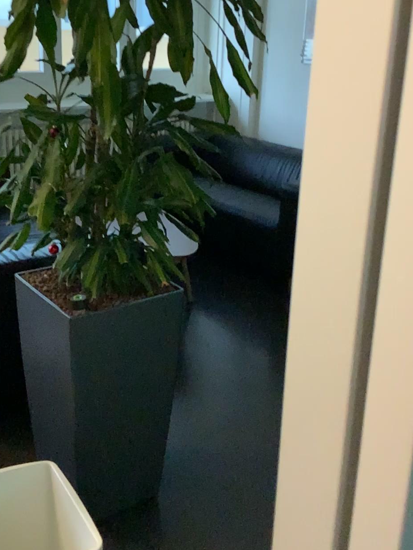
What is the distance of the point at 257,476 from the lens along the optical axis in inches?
97.6

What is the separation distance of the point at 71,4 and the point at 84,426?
3.93 feet

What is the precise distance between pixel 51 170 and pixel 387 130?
66.7 inches

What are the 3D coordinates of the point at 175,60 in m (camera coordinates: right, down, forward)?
(-0.08, -0.56, 1.81)

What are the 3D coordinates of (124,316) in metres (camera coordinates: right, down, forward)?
(-0.24, 0.12, 2.04)

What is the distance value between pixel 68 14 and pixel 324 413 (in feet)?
4.87

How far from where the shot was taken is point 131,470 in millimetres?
2305

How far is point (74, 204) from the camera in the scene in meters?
2.03

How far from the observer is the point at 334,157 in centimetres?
37

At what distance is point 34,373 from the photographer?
2260 millimetres

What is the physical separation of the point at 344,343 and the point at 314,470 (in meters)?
0.09

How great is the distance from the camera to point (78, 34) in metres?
1.66

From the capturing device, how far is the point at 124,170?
193cm

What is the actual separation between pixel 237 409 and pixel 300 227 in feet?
8.37

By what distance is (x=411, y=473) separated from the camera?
36cm

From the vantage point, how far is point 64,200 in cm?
202

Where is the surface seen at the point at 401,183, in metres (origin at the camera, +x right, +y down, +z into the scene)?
(0.09, -0.04, 0.33)
